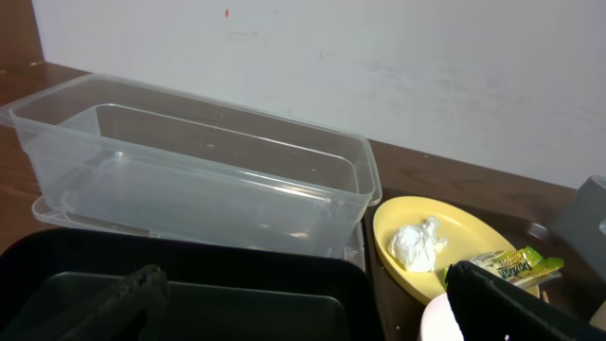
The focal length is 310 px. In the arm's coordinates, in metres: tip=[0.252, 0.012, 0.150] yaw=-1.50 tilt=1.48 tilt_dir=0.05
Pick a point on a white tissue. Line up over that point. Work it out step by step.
White tissue: pixel (415, 244)
Going straight down, the gripper lands: below the image
Error right in the image ≈ 0.152 m
Error up in the image ≈ 0.174 m
Image right, in the arm's axes = (cos(yaw), sin(yaw)) = (cos(-1.50), sin(-1.50)) = (0.071, -0.997)
Image up, in the arm's axes = (-sin(yaw), cos(yaw)) = (0.997, 0.071)
Move = error right * image right + error up * image up = 0.152 * (0.071, -0.997) + 0.174 * (0.997, 0.071) = (0.184, -0.139) m
Target = tip + move = (0.252, 0.012) + (0.184, -0.139) = (0.436, -0.127) m
Length of the move = sqrt(0.184^2 + (-0.139)^2) = 0.231 m
Lined up to begin with (within 0.02 m)? 0.231 >= 0.02, so no
